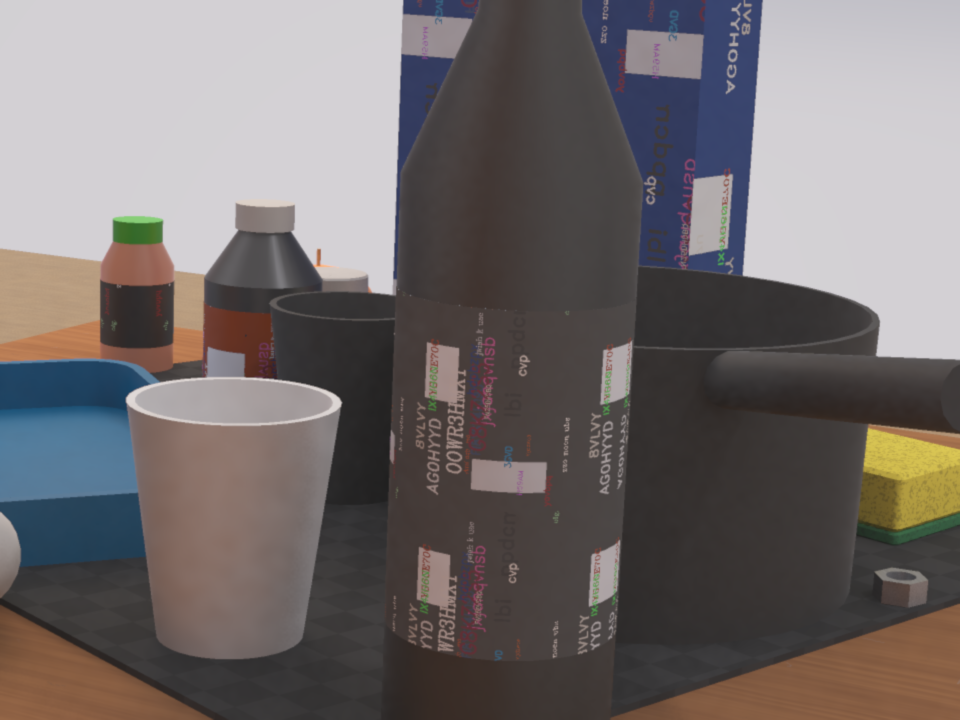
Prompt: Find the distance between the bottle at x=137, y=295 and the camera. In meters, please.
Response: 1.159

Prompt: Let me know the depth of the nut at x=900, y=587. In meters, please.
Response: 0.799

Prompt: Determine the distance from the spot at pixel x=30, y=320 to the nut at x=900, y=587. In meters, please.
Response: 4.852

